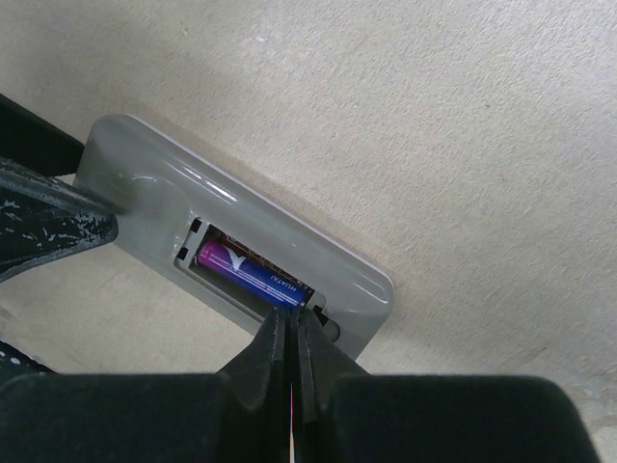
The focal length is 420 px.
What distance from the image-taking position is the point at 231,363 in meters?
0.092

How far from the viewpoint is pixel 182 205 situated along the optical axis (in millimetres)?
152

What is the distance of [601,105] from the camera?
13.4 centimetres

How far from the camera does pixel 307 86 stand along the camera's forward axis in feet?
0.496

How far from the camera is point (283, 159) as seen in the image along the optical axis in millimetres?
160

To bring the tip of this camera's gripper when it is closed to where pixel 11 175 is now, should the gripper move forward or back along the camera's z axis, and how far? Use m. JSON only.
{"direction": "back", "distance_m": 0.041}

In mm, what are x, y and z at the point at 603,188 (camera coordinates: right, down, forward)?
(97, -14, 139)

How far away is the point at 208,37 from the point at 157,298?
0.113 metres

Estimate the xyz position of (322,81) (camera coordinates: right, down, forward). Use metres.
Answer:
(0.005, -0.053, 0.150)

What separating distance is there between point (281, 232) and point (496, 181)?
0.076 meters

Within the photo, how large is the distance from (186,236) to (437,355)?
0.108m

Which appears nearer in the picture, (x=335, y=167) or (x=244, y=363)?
(x=244, y=363)

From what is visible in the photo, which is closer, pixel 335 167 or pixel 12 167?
pixel 12 167

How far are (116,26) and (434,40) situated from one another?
11.9 cm

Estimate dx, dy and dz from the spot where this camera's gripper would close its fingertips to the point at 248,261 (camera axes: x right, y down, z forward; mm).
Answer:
(-17, -17, 7)

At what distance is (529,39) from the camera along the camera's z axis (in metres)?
0.133

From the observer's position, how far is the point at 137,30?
159 millimetres

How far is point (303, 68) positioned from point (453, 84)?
0.170ft

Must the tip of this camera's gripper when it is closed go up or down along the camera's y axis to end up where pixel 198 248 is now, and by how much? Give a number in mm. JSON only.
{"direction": "up", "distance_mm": 22}

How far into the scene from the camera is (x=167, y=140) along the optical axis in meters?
0.162

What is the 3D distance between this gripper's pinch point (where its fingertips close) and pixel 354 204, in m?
0.046

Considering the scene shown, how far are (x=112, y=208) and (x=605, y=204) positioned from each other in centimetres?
17.4

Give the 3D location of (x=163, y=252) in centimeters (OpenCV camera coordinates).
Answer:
(-5.5, 0.8, 15.6)

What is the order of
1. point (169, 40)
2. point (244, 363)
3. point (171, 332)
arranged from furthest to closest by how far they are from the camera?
point (171, 332), point (169, 40), point (244, 363)

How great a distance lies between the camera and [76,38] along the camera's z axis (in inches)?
6.51

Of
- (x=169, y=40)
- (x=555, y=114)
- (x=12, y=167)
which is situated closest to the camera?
(x=12, y=167)

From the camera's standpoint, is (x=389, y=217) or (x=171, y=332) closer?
(x=389, y=217)
